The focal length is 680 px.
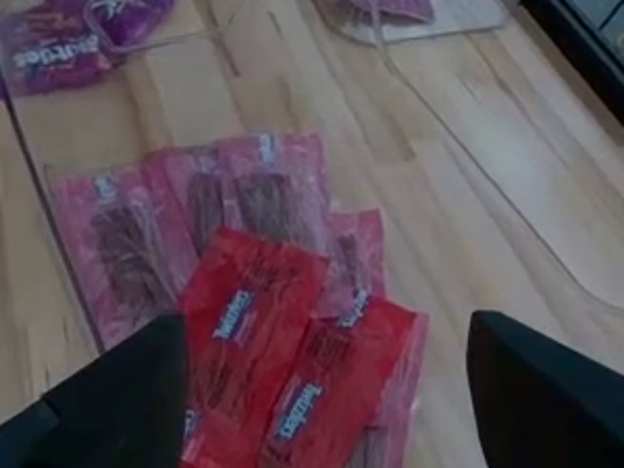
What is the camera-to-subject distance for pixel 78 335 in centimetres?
28.8

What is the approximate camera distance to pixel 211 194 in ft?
1.09

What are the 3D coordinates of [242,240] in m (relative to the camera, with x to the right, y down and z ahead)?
(-0.033, 0.003, 0.312)

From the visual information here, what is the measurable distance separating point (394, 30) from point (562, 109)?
12.2cm

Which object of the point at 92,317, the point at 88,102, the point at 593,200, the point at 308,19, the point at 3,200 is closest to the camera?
the point at 92,317

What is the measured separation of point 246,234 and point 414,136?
0.14 m

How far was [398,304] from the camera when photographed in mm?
336

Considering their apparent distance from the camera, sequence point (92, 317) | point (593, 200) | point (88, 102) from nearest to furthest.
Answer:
1. point (92, 317)
2. point (88, 102)
3. point (593, 200)

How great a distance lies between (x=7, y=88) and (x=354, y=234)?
0.21 metres

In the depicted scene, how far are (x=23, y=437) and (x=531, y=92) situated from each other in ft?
1.47

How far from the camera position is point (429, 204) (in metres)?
0.38

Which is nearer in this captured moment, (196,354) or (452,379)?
(196,354)

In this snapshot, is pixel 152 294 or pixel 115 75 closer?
pixel 152 294

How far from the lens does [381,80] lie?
436mm

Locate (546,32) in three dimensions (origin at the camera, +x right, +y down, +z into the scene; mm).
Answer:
(168, -147, 507)

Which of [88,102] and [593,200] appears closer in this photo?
[88,102]

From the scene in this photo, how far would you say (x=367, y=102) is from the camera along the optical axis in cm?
41.9

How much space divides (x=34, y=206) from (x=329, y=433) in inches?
6.97

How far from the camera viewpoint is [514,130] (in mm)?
434

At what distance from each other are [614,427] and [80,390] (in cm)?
5.7

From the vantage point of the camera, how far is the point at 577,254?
0.38 metres

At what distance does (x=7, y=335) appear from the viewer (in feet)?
0.92

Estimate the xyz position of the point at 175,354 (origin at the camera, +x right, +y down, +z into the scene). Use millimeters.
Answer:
(-19, 17, 92)
